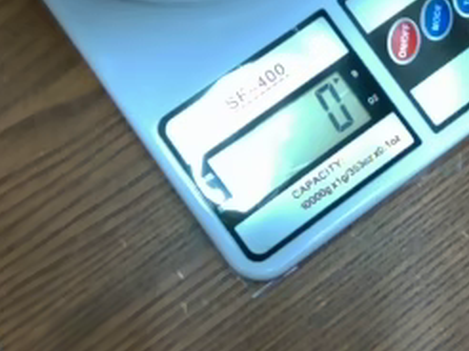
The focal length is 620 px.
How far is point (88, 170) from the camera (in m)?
0.22
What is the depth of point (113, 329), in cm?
20.5
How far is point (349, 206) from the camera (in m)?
0.20
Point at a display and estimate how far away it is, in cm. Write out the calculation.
Pixel: (315, 121)
Edge pixels: (223, 187), (353, 93)
Size in pixels = √((353 - 223)² + (187 - 93)²) = 160 px
Real size ≈ 5.2 cm
Distance = focal length · real size / size in pixels = 620 · 5.2 / 160 = 20.1 cm
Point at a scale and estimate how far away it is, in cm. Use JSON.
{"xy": [302, 56], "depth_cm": 20.5}
